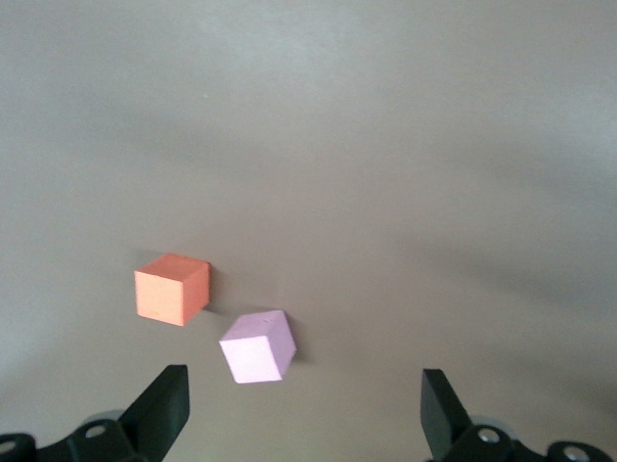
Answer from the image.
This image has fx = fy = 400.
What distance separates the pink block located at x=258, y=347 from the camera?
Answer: 450 mm
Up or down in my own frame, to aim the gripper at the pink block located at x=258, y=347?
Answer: down
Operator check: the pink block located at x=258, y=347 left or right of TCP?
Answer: left
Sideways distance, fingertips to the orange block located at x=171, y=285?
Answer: left: 171 mm
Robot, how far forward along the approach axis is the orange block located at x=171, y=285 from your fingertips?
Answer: 285 mm
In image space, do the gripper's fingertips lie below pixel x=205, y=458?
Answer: no
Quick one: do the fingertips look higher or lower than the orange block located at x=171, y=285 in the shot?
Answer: lower
